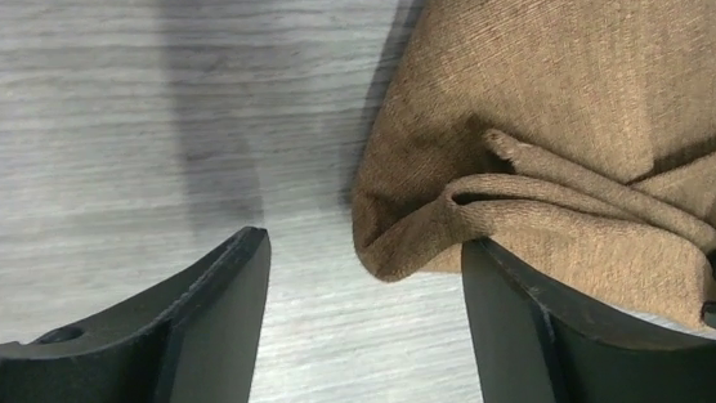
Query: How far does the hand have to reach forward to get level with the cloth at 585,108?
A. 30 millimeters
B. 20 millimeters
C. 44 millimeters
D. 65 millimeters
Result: C.
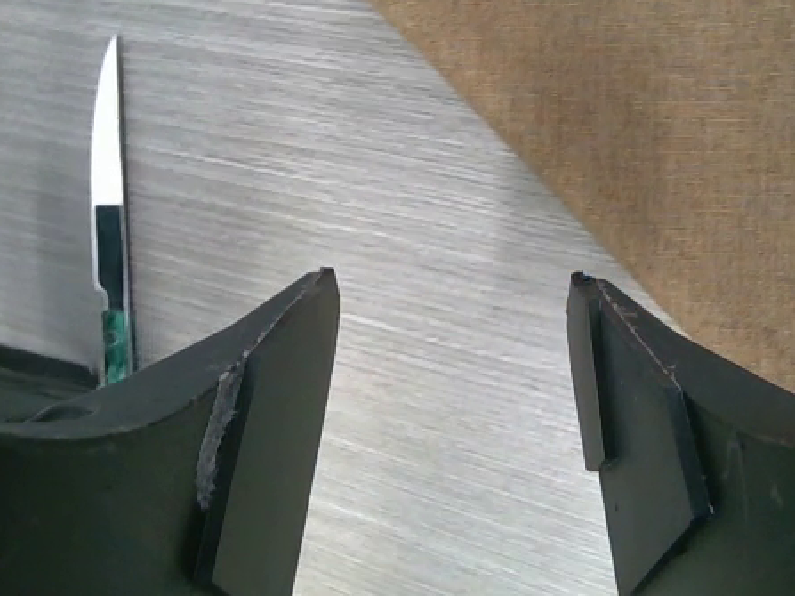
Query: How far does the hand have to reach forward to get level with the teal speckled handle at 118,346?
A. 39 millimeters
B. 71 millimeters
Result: B.
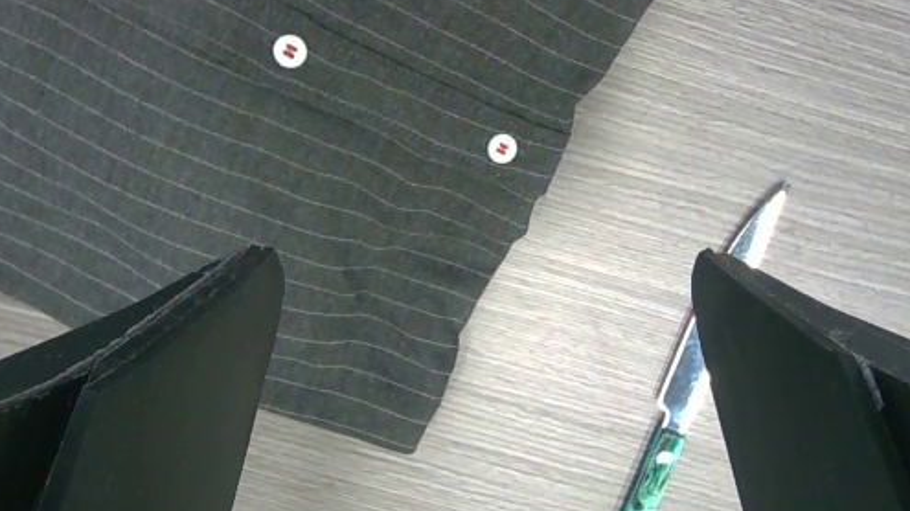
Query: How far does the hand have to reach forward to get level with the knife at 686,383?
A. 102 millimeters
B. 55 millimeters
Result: B.
